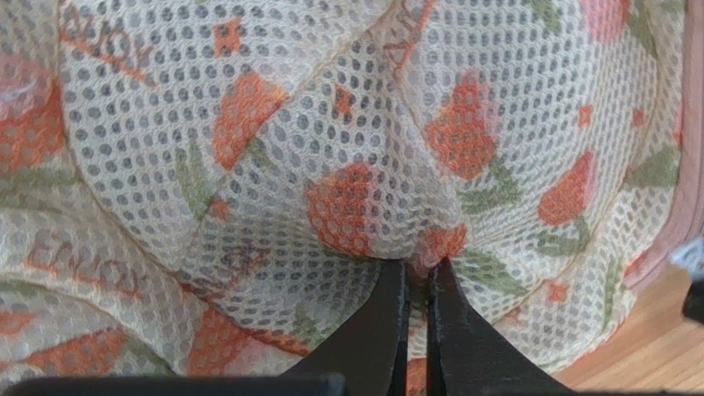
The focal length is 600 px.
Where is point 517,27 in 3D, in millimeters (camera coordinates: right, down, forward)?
(35, -36, 123)

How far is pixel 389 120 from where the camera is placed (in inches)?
4.76

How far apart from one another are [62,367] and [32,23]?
0.211 ft

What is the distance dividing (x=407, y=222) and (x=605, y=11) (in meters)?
0.069

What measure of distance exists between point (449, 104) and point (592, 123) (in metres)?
0.041

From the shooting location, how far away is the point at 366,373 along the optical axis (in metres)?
0.078

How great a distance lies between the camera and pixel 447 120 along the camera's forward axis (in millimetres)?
122

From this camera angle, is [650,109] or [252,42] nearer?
[252,42]

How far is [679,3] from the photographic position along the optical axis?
0.143 metres

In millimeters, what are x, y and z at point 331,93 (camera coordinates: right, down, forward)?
(-4, -21, 119)

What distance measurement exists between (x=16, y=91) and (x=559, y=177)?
0.113m

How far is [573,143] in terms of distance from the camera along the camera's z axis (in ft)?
0.448

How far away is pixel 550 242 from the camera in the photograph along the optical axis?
0.145 m

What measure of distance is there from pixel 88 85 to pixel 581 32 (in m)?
0.102

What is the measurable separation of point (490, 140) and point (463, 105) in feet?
0.035

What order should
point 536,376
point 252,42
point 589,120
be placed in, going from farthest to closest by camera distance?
point 589,120 > point 252,42 > point 536,376

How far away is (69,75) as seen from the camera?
0.117 meters

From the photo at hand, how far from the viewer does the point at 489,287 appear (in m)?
0.139

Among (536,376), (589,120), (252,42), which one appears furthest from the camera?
(589,120)

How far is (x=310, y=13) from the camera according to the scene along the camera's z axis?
0.117 metres

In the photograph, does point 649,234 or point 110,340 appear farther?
point 649,234

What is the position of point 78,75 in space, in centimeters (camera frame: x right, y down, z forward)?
(-5.0, -2.3, 11.6)

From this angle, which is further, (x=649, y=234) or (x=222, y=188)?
(x=649, y=234)
